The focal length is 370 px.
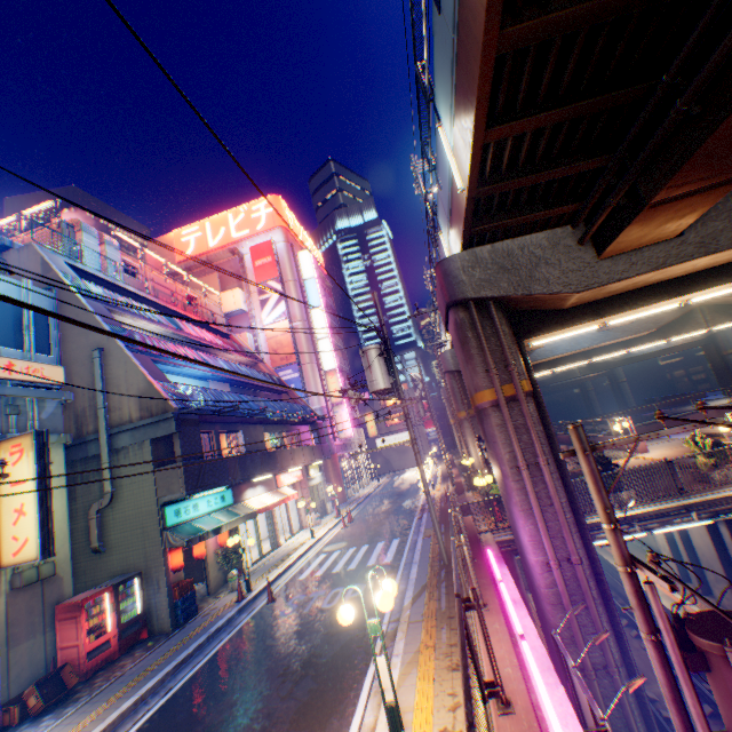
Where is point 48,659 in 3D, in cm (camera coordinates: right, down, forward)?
(-891, 823, 1027)

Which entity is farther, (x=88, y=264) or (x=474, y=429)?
(x=474, y=429)

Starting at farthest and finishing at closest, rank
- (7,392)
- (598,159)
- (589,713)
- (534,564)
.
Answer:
(7,392) > (534,564) > (598,159) > (589,713)

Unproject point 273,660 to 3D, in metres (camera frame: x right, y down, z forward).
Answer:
(-2.31, 7.40, 9.20)

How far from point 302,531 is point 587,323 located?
2119 cm

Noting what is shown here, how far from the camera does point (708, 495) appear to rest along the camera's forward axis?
1251cm

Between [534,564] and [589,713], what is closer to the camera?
[589,713]

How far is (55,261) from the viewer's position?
17109 millimetres

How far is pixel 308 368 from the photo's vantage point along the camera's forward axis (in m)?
35.8

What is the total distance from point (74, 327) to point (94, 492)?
683cm

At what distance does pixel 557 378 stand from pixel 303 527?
3525cm

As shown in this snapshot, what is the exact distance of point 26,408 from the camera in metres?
11.5

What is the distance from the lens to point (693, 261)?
987cm

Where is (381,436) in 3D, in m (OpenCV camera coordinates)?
(2.47, 11.24, 58.47)

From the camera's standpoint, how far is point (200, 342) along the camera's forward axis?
24.0m

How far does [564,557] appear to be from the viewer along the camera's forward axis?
9.78 m

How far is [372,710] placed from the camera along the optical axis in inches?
259

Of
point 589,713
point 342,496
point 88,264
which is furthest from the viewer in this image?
point 342,496

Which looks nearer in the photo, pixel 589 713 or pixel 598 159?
pixel 589 713

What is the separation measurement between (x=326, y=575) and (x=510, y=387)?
416 inches

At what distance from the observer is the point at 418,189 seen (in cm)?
2202

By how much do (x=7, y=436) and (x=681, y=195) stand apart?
18.2 metres

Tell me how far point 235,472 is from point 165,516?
11.5ft
